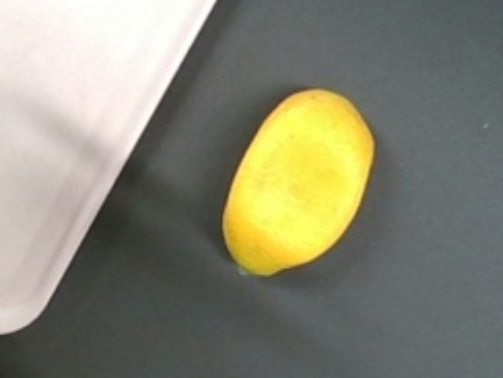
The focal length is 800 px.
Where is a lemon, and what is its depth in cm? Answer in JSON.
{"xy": [299, 180], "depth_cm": 33.2}
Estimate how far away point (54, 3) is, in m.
0.373
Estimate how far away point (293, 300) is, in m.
0.384
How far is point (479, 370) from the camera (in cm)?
37.7
